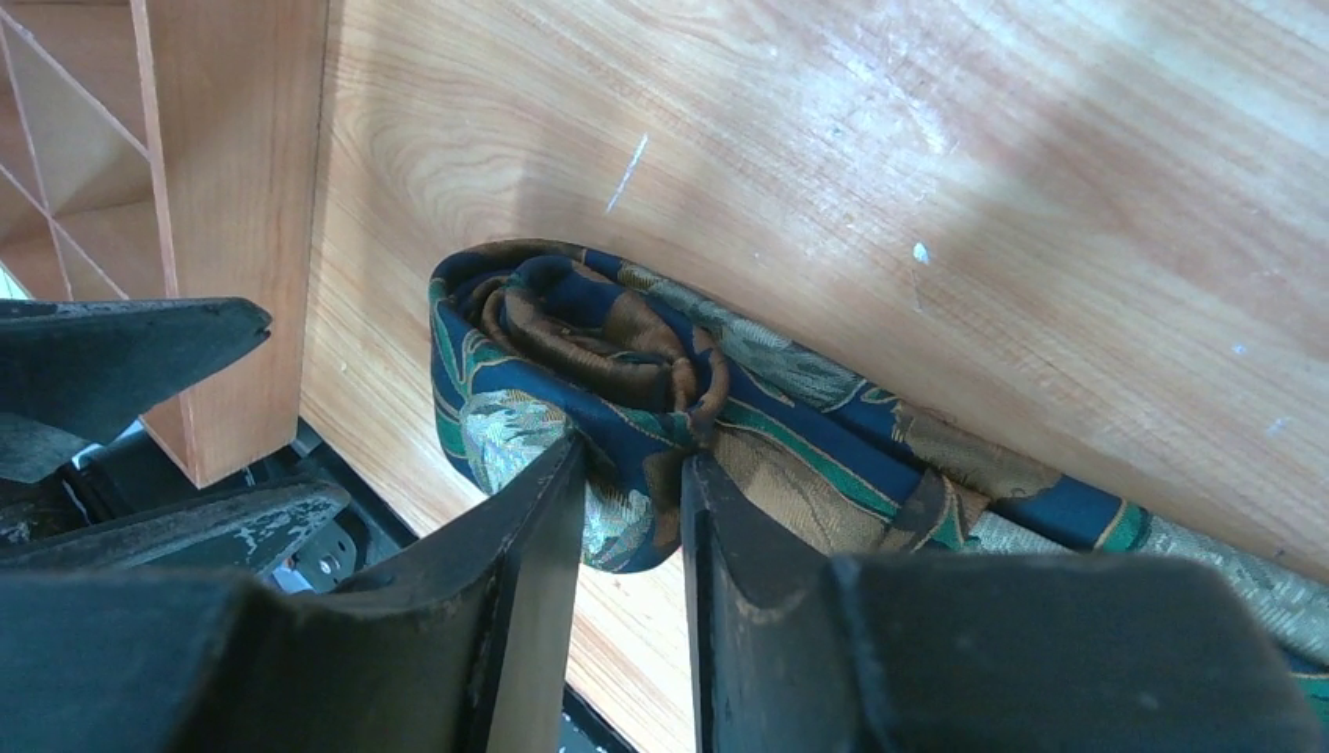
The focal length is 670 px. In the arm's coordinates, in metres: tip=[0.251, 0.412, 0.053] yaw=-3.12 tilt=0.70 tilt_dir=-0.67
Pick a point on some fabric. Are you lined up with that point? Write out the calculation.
Fabric: at (583, 345)
Going straight down, the gripper lands at: (631, 454)
Offset right in the image: about -0.014 m
Offset up in the image: about 0.022 m
Image right, in the arm's axes = (cos(yaw), sin(yaw)) = (cos(-3.12), sin(-3.12)) = (-1.000, -0.022)
Image up, in the arm's axes = (-sin(yaw), cos(yaw)) = (0.022, -1.000)
Move = offset right * image right + offset up * image up = -0.014 * (-1.000, -0.022) + 0.022 * (0.022, -1.000) = (0.014, -0.022) m
Target = tip + move = (0.251, 0.412) + (0.014, -0.022) = (0.265, 0.390) m
Length of the move = sqrt(0.014^2 + (-0.022)^2) = 0.026 m
Lined up (within 0.02 m)? 0.026 >= 0.02, so no
